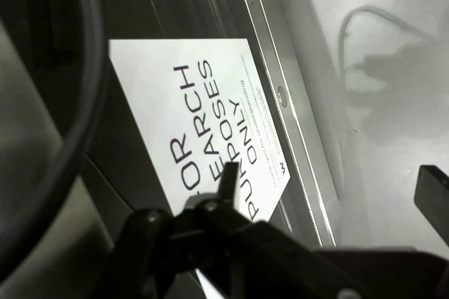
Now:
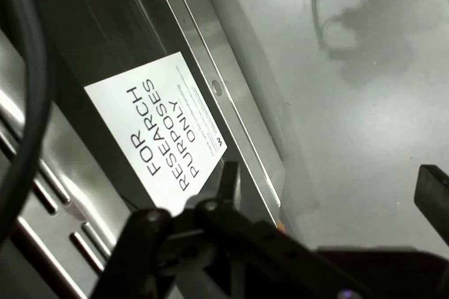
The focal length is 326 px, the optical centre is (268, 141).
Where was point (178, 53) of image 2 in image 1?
[245, 40]
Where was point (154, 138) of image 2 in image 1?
[205, 150]
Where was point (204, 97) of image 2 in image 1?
[269, 105]
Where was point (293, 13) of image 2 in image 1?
[378, 22]
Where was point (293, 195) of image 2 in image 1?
[344, 244]
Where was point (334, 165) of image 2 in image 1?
[402, 215]
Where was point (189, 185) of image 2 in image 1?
hidden
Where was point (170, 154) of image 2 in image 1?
hidden
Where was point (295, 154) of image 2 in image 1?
[354, 194]
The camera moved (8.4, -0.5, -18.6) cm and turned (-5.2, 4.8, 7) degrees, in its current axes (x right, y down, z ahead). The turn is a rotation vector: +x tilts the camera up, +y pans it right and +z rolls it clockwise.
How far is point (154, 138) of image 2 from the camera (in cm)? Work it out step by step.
In image 1: (205, 150)
Lens distortion: small
With the camera's turn undone = (205, 150) rotated by (5.2, -4.8, -7) degrees = (176, 130)
Disparity in x = 176 - 154 = 22 px
Pixels from centre = 176 - 268 = -92 px
Depth = (focal length × move right - pixels from centre × move ahead) / disparity = (326 × 8.4 - (-92) × (-18.6)) / 22 = (2738.4 - 1711.2) / 22 = 1027.2 / 22 = 46.7 cm
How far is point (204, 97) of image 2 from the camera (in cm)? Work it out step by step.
In image 1: (269, 105)
Lens distortion: small
With the camera's turn undone = (269, 105) rotated by (5.2, -4.8, -7) degrees = (235, 76)
Disparity in x = 235 - 204 = 31 px
Pixels from centre = 235 - 268 = -33 px
Depth = (focal length × move right - pixels from centre × move ahead) / disparity = (326 × 8.4 - (-33) × (-18.6)) / 31 = (2738.4 - 613.8) / 31 = 2124.6 / 31 = 68.5 cm
